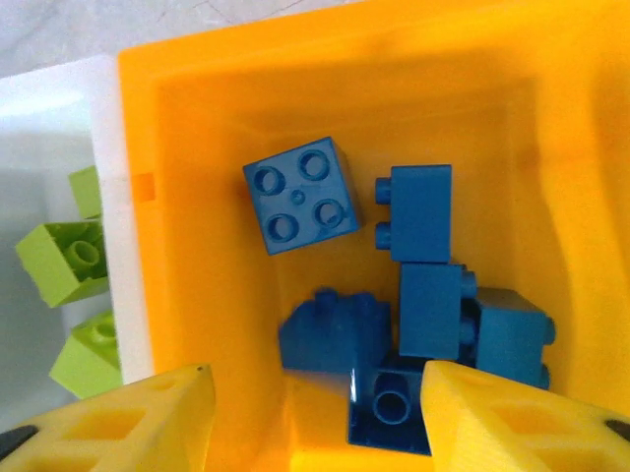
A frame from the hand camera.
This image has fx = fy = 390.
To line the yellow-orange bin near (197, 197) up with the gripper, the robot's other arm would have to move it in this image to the right.
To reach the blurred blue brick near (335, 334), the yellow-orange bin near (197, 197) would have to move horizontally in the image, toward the right.
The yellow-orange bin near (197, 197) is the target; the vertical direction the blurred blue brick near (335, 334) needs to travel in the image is up.
